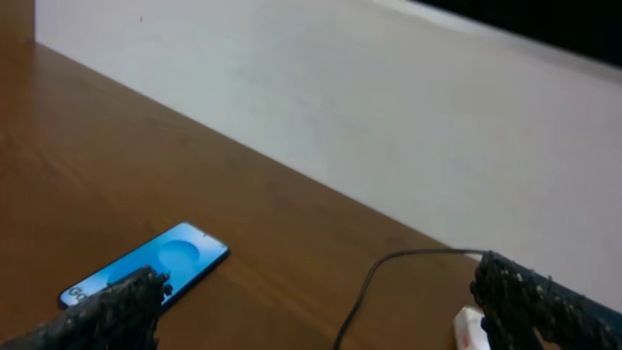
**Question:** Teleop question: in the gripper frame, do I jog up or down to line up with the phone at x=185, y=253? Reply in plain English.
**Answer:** It's down in the gripper's frame.

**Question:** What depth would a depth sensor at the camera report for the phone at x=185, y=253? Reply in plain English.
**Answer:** About 35.5 centimeters from the camera.

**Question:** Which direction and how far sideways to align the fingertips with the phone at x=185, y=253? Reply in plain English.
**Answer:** 14.0 centimeters left, more or less.

